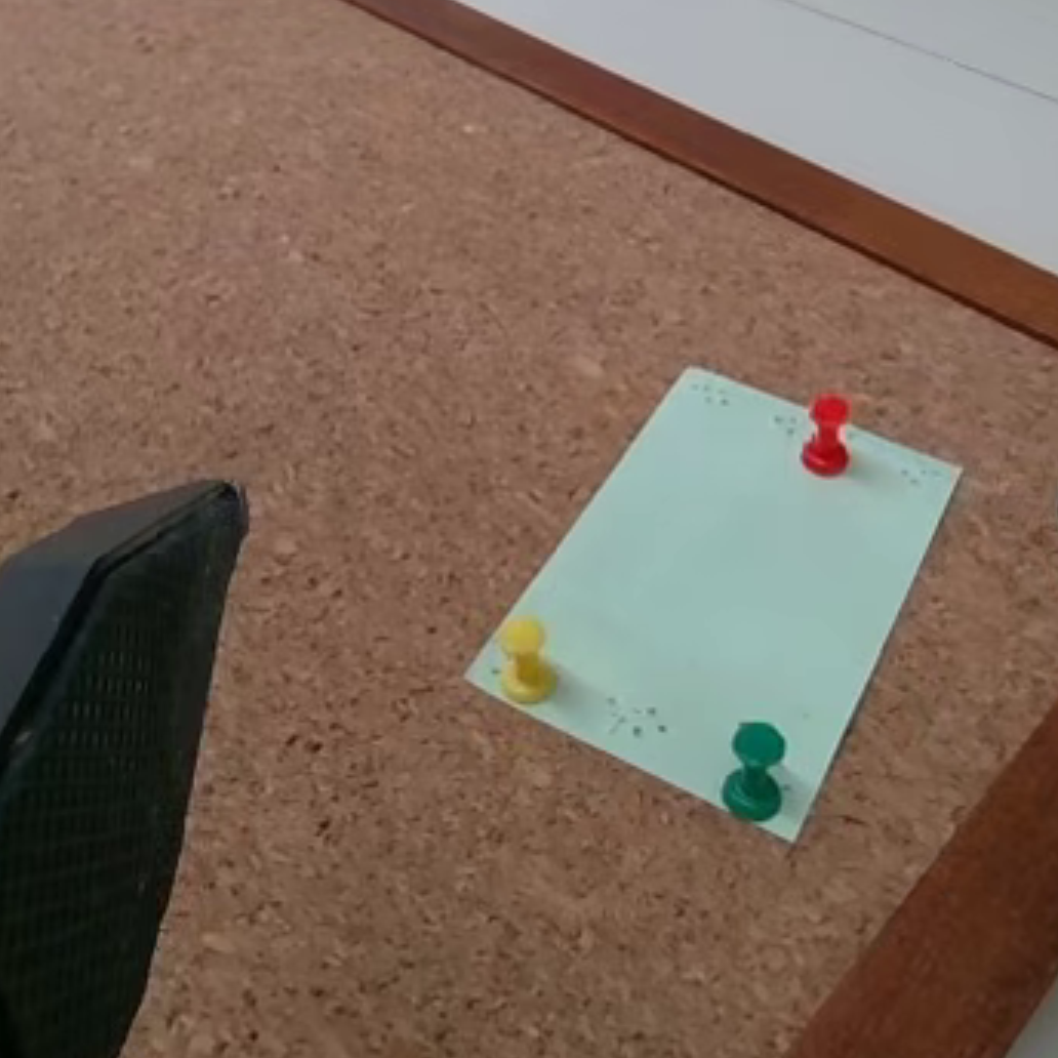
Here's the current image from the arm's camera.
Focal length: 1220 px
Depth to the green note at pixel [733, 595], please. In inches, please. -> Approx. 7.2 inches.
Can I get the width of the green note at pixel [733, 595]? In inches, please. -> Approx. 2.0 inches.
